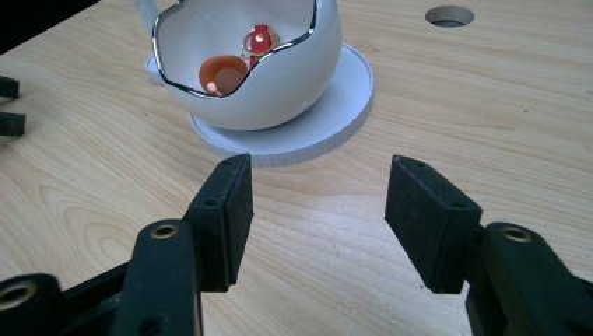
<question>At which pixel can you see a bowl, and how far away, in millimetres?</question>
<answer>(280, 77), 179 mm</answer>
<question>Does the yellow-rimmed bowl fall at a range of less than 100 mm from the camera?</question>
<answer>I can't find the yellow-rimmed bowl in this picture.</answer>
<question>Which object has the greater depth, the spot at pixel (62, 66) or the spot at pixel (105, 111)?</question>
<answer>the spot at pixel (62, 66)</answer>
